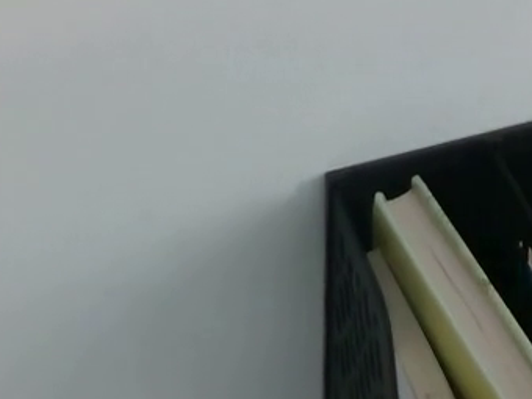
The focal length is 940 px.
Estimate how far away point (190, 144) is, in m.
0.430
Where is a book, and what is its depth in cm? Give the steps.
Position in the image: (488, 360)
Opposite edges: (442, 362), (513, 316)
Apparent span = √((513 − 442)² + (362 − 316)²) = 85 px
Actual span ≈ 3.7 cm
Depth = focal length × actual span / apparent span = 940 × 3.7 / 85 = 40.9 cm
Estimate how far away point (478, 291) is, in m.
0.417
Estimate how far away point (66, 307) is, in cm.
49.4
